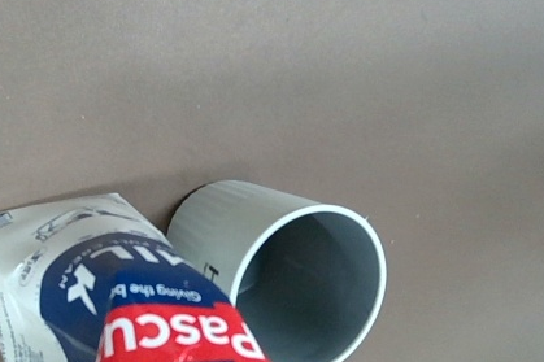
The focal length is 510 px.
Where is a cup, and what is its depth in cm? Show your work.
Location: (308, 278)
Edges: (227, 181), (359, 343)
Size in pixels = sqrt((359 - 227)**2 + (343 - 181)**2) = 209 px
True size ~ 11.0 cm
Distance from the camera = focal length * true size / size in pixels = 510 * 11.0 / 209 = 26.8 cm
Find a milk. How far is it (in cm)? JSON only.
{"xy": [164, 356], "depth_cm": 11.4}
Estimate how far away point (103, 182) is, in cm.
26.7
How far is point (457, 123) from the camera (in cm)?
34.9
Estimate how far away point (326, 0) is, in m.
0.29
